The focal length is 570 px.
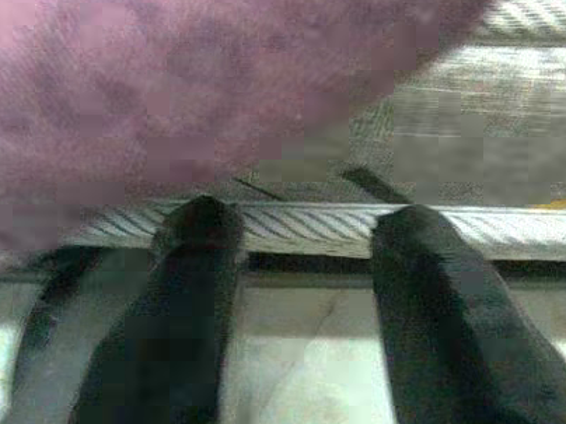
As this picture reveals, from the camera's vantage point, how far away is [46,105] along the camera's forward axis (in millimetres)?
80

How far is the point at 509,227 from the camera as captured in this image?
0.192 m

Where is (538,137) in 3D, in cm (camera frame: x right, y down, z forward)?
(6.8, -2.0, 15.5)

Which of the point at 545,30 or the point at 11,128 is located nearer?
the point at 11,128

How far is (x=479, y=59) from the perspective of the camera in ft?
0.443

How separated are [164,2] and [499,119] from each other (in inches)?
4.07

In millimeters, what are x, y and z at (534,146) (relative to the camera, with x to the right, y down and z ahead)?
(68, -18, 158)

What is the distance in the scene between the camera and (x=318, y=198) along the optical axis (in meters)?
0.183

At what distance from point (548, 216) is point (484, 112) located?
6.4 centimetres

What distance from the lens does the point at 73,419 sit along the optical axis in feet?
0.200

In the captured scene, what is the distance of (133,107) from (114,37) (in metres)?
0.011

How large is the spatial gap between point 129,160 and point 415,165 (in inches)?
4.01

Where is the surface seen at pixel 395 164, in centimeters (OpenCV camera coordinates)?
(3.3, -1.4, 16.9)

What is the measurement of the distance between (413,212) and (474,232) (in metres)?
0.082

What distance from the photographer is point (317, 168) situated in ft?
0.555

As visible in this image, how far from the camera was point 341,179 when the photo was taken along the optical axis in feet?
0.573

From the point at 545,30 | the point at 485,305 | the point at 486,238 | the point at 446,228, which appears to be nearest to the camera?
the point at 485,305

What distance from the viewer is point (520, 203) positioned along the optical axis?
7.32 inches

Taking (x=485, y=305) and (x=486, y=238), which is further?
(x=486, y=238)

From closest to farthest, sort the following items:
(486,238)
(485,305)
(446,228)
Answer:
(485,305), (446,228), (486,238)

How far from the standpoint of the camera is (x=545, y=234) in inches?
7.65
